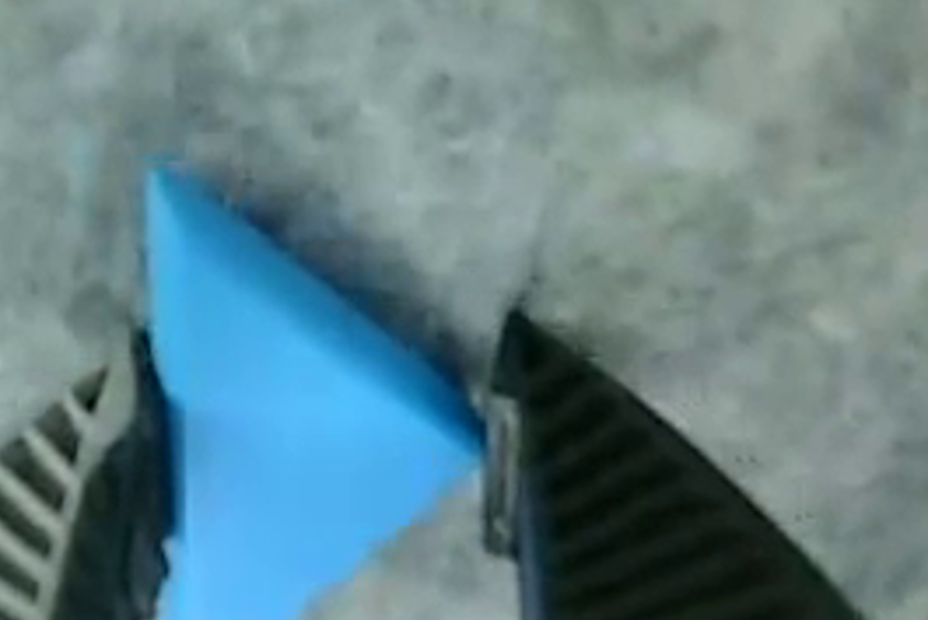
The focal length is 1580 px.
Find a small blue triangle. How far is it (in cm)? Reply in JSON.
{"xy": [281, 418], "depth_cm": 11.0}
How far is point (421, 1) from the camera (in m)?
0.102
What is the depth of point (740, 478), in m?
0.128
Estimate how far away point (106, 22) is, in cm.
10.0
